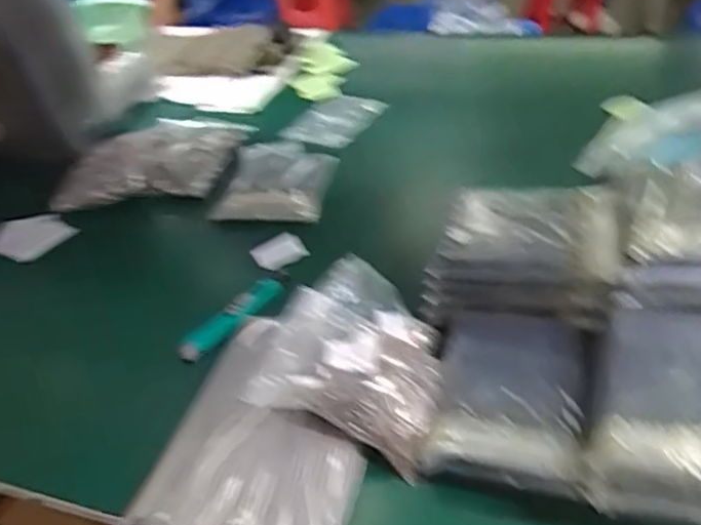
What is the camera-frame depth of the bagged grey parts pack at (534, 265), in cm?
64.2
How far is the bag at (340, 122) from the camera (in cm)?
111.8
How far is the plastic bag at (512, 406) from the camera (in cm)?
56.9
